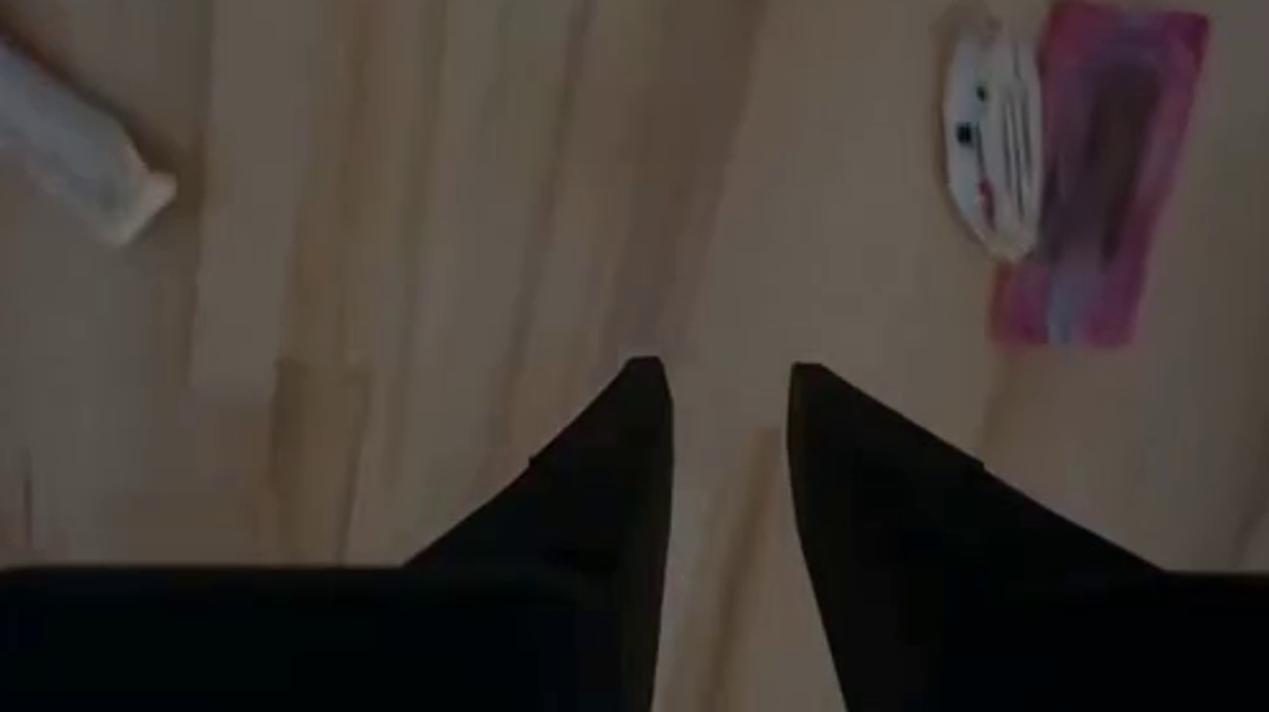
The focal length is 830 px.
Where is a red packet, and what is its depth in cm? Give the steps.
Pixel: (1120, 59)
Endpoints: (1066, 343), (1130, 11)
Size in the image = sqrt((1130 - 1066)**2 + (343 - 11)**2) = 338 px
Real size ~ 11.0 cm
Depth = focal length * real size / size in the image = 830 * 11.0 / 338 = 27.0 cm
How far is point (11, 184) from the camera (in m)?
0.210
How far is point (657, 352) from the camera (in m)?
0.256
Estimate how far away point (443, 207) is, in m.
0.232
